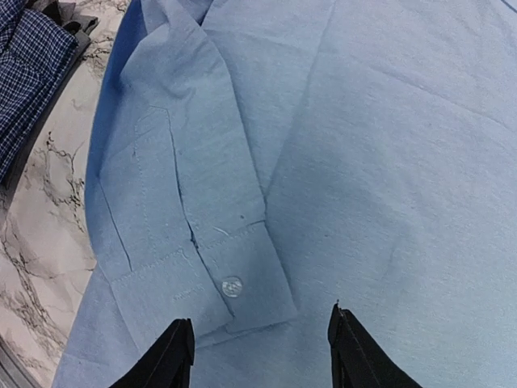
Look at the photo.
<question>how far is the cloth located at (361, 117) off the gripper line vertically in the hand cam
Use cm. Format: JSON Positive means down.</question>
<answer>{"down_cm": -5.9}</answer>
<question>How far must you still advance to be level with the cloth located at (361, 117)? Use cm. Format: JSON</question>
<answer>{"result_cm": 10.2}</answer>
<question>Horizontally speaking, is the cloth located at (361, 117) right of the tool tip? Format: JSON</question>
<answer>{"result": true}</answer>
